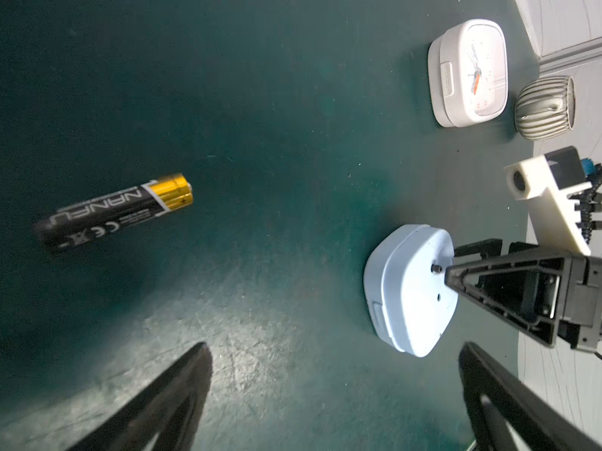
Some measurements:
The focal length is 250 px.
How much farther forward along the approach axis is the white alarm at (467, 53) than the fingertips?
21.3 cm along the approach axis.
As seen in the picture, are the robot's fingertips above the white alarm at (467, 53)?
No.
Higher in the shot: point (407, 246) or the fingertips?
Point (407, 246) is higher in the shot.
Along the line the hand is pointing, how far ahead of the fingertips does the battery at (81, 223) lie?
Still 1.7 cm.
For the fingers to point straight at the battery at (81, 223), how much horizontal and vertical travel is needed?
Adjust 9.0 cm left and 4.6 cm up.
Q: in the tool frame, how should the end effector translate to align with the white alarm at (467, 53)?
Jog 12.4 cm right and 11.0 cm up.
